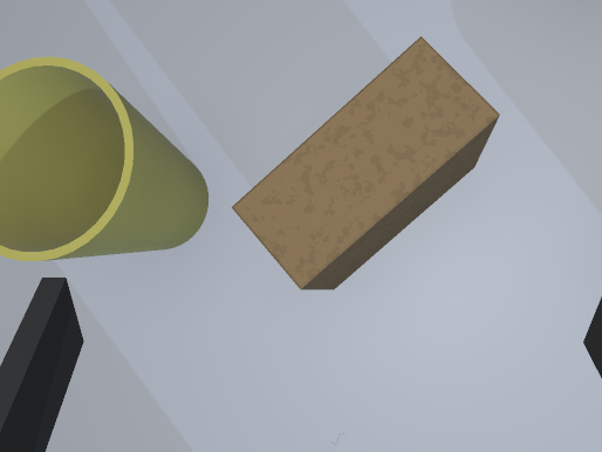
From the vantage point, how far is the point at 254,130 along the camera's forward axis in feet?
0.99

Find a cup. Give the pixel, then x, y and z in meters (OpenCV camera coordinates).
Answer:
(67,169), at (-0.099, -0.024, 0.265)

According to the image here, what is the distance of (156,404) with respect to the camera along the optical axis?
29.6 cm

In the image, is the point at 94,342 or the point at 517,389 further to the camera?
the point at 94,342

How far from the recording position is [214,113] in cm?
30.5

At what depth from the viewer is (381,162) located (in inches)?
7.87

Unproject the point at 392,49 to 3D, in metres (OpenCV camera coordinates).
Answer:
(0.043, -0.082, 0.293)

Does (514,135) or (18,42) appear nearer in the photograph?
(514,135)

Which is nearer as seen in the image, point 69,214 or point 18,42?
point 69,214

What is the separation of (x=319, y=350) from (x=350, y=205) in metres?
0.11

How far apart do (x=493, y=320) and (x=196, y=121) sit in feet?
0.55

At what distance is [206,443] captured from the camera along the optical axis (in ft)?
0.95

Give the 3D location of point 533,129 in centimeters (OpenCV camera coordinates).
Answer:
(10.2, -4.2, 27.8)

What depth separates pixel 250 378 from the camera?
0.950 ft

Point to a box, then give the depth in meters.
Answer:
[369, 169], 0.200 meters

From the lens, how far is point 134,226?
0.22 metres

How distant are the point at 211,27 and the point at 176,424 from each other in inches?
7.58

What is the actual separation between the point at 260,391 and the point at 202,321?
1.68 inches

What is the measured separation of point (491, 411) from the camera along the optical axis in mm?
270
